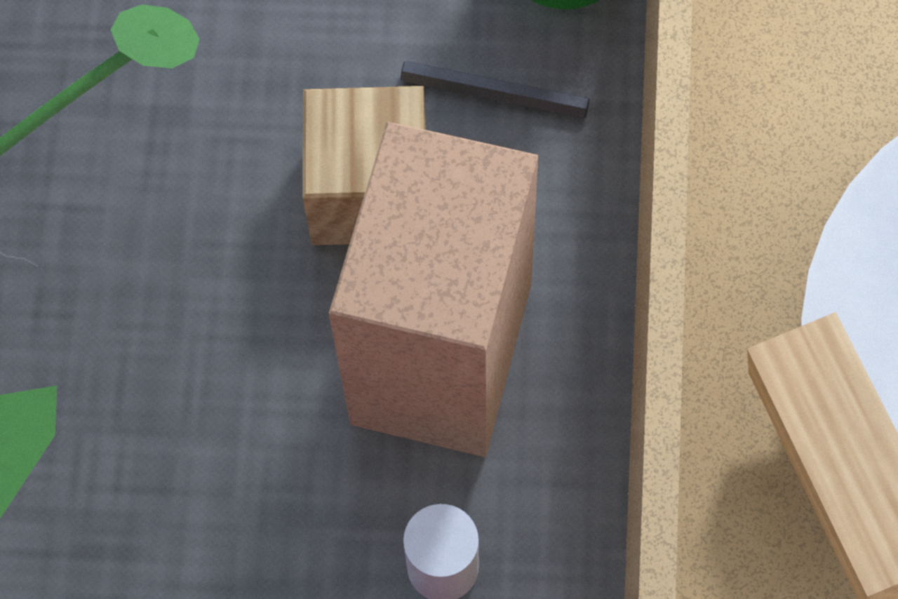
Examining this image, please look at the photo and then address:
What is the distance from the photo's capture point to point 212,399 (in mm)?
670

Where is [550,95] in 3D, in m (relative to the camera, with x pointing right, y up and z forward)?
(0.035, 0.071, 0.703)

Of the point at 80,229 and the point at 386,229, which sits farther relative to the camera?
the point at 80,229

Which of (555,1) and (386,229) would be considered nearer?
(386,229)

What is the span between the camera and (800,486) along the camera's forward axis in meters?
0.652

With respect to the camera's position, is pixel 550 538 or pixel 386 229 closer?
pixel 386 229

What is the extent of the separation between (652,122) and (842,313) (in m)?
0.088

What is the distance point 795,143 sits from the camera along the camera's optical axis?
27.52 inches

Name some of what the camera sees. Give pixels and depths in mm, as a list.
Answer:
- cap (441,552): 617 mm

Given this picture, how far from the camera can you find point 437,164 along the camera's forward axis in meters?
0.591

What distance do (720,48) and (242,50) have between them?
0.554ft

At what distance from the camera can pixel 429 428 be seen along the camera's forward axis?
648 mm

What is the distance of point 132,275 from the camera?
2.257 ft

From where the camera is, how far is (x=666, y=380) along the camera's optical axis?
0.591 m

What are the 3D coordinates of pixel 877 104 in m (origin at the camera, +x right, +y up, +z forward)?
(0.148, 0.067, 0.704)

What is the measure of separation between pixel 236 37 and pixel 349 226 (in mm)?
93

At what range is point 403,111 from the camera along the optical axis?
2.182 ft

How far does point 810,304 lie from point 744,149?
0.239 feet
